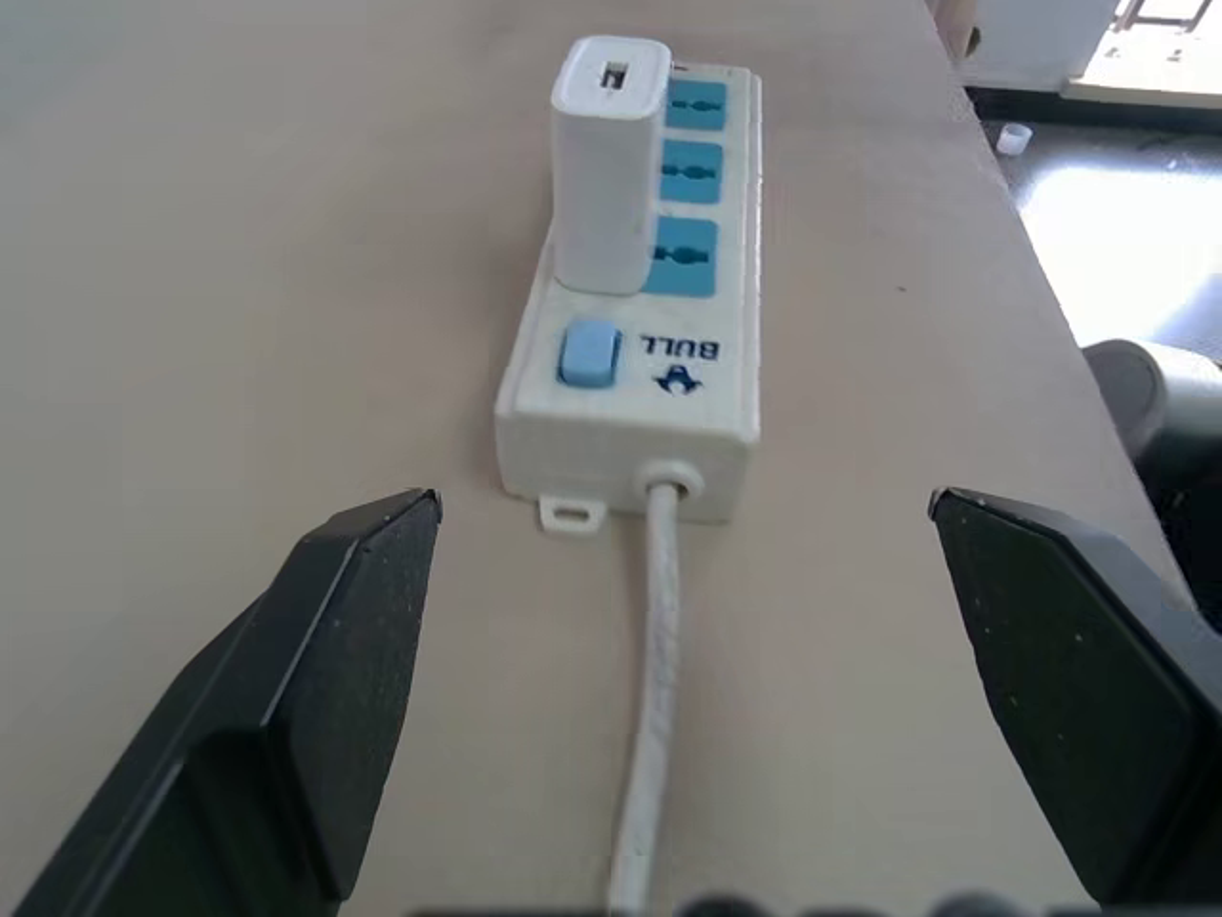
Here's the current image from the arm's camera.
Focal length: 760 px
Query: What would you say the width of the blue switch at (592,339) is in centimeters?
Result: 1.2
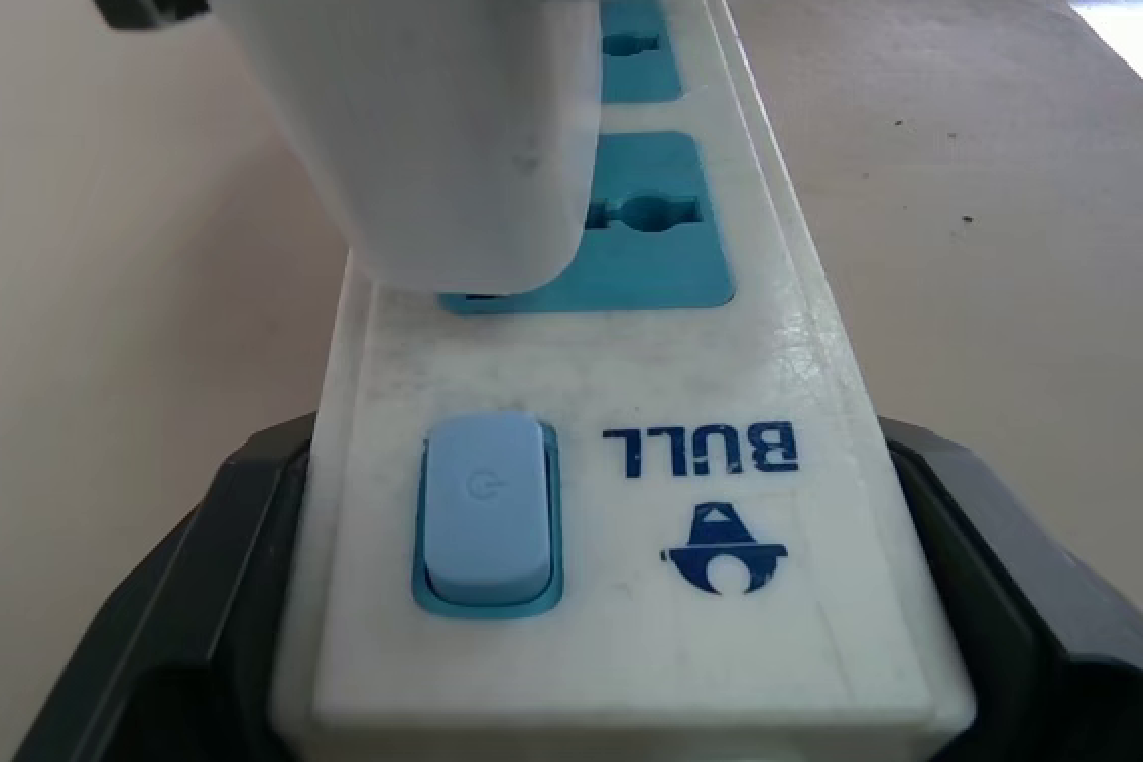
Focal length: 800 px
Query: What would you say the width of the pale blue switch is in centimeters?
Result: 1.1
